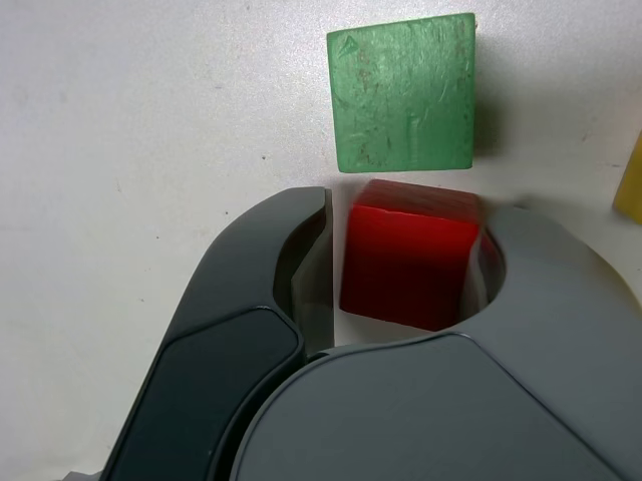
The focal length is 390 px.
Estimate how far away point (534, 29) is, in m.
0.12
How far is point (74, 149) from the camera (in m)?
0.19
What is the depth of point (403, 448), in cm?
5.1
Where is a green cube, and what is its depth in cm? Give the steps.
Pixel: (402, 77)
Edges: (400, 22), (411, 169)
Span in the image = √((411 - 400)² + (169 - 22)²) = 147 px
Real span ≈ 3.8 cm
Distance from the camera = focal length · real span / span in the image = 390 · 3.8 / 147 = 10.1 cm
